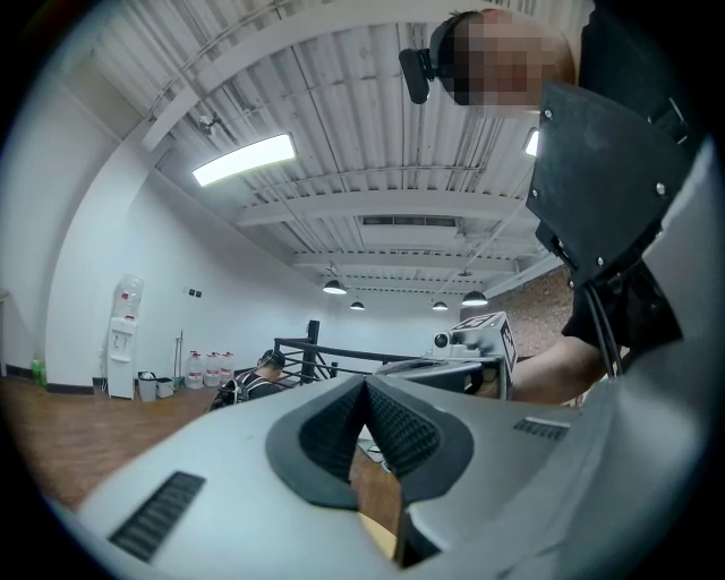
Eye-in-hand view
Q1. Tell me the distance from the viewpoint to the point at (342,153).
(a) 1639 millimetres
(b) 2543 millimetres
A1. b

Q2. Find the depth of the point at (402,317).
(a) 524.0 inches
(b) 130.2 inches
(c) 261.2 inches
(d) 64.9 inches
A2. c

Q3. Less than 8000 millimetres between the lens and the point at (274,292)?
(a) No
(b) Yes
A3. b

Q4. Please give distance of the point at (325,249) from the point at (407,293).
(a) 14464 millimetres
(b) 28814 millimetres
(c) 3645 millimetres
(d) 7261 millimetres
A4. c

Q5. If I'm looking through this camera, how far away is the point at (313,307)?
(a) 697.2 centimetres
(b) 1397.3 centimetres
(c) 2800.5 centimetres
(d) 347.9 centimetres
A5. a

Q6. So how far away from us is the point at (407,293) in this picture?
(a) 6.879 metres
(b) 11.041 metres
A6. a

